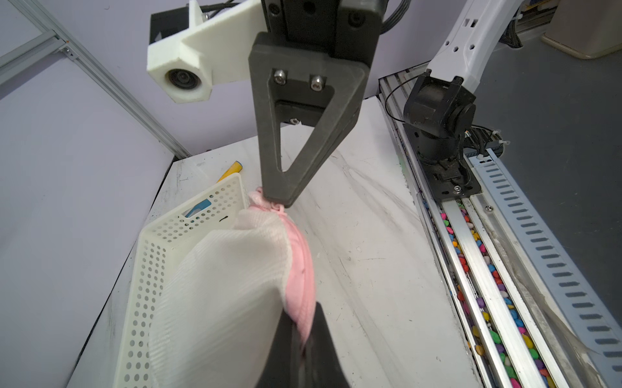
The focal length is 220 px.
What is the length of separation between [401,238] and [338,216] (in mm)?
121

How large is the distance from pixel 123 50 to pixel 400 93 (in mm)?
722

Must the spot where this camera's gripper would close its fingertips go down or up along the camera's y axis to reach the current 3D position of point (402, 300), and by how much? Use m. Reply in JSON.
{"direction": "down", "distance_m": 0.100}

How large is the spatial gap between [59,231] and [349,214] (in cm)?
61.0

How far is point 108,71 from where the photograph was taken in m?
0.593

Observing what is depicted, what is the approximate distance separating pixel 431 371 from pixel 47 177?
76.6 cm

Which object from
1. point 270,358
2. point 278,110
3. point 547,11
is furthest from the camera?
point 547,11

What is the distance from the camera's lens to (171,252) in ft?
1.720

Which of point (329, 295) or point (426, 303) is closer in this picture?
point (426, 303)

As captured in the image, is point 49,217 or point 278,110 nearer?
point 278,110

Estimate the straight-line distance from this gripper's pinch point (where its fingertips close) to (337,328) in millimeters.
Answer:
276

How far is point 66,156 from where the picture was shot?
0.501 m

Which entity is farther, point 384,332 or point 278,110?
point 384,332

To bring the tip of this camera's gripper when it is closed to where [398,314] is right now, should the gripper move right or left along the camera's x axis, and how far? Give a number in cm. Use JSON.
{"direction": "right", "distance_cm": 13.2}

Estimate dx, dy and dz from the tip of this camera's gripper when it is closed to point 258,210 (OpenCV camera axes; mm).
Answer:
(-27, -40, 25)

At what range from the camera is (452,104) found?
0.309 metres

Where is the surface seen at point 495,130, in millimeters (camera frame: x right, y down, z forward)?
(357, -106, 412)

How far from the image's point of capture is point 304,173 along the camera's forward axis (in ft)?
0.379

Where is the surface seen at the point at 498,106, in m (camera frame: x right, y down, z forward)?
(0.392, -0.160, 0.444)

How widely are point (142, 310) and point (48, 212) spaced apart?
29.7 cm

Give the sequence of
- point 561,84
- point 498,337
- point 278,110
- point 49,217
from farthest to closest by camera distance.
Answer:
1. point 49,217
2. point 561,84
3. point 498,337
4. point 278,110

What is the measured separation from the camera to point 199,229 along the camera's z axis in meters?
0.531

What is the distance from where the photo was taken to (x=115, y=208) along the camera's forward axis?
574mm

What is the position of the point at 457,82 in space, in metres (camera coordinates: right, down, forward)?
(0.205, -0.137, 0.296)

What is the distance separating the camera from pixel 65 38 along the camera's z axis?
0.518 metres

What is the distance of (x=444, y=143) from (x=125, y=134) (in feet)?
2.667

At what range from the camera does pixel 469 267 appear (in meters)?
0.315
